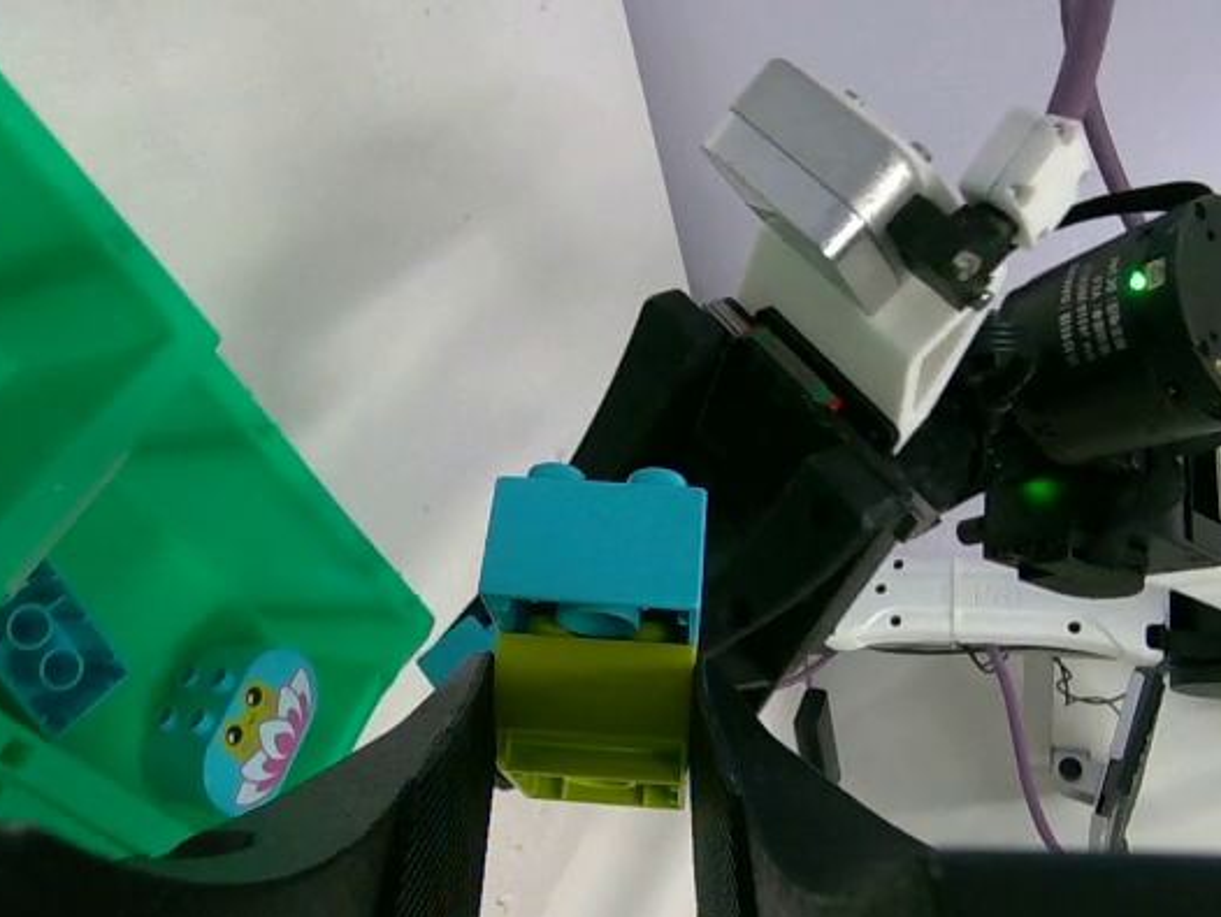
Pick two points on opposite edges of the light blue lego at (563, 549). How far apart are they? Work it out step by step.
True span ≈ 3.1 cm
Opposite edges: (485, 545), (703, 557)
Span in pixels = sqrt((703 - 485)^2 + (557 - 545)^2) = 218 px
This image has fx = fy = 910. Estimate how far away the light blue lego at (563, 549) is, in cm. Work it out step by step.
Distance from the camera = focal length * true span / span in pixels = 910 * 3.1 / 218 = 12.9 cm
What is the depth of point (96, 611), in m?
0.300
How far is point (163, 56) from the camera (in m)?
0.325
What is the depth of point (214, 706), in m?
0.314
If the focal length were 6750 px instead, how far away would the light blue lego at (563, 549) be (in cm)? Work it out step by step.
Distance from the camera = focal length * true span / span in pixels = 6750 * 3.1 / 218 = 96.0 cm
